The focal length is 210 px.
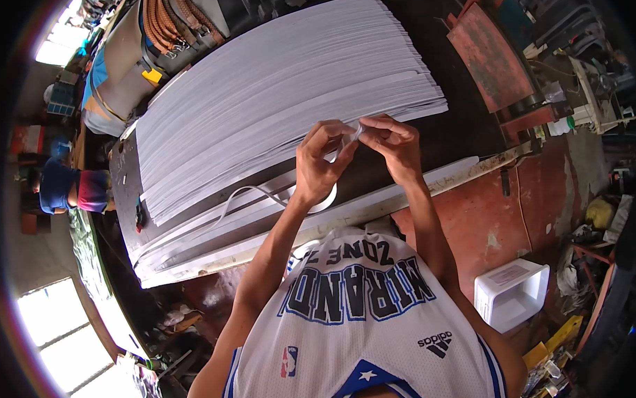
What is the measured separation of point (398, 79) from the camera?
18.78 inches

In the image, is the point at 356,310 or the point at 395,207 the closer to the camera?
the point at 356,310

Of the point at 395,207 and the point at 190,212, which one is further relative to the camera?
the point at 190,212

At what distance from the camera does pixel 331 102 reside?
513 millimetres

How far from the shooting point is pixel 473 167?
0.48 m

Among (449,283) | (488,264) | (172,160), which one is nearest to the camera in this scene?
(449,283)

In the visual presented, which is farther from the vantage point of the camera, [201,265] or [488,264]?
[488,264]

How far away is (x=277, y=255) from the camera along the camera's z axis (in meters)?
0.35

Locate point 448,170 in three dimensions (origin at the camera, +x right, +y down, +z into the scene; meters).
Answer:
(0.348, -0.076, 0.495)

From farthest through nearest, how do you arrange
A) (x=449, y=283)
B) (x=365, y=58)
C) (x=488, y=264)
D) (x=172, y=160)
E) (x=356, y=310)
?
(x=488, y=264) → (x=172, y=160) → (x=365, y=58) → (x=449, y=283) → (x=356, y=310)

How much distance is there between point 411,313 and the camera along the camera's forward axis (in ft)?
0.73

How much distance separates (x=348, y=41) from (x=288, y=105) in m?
0.26

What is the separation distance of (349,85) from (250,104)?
282 mm

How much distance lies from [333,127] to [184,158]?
568mm

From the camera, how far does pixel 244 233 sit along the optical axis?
0.61 m

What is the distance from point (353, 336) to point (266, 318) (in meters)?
0.13

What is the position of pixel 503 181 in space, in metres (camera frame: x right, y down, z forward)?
(0.686, -0.067, 0.571)

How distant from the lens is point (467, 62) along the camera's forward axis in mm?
438

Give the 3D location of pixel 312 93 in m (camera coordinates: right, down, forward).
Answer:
(-0.017, -0.278, 0.517)

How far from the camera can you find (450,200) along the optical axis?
3.980 feet

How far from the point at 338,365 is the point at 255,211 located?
48.5cm

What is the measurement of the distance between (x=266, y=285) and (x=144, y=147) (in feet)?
2.50

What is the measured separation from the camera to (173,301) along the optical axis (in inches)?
57.74
